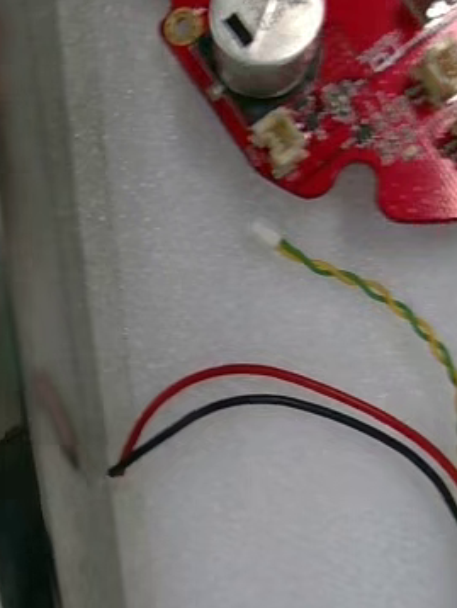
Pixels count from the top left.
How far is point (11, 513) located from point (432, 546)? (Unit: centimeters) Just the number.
8.5

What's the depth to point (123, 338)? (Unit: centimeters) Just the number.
12.8

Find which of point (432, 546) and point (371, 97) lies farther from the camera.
point (432, 546)

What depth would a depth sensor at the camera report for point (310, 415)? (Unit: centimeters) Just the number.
13.2

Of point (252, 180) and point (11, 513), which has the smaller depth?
point (11, 513)

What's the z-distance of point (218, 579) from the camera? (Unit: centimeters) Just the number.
13.4

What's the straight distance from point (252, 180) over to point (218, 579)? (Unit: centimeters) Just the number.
8.0

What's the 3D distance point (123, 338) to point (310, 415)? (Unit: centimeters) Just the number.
3.9

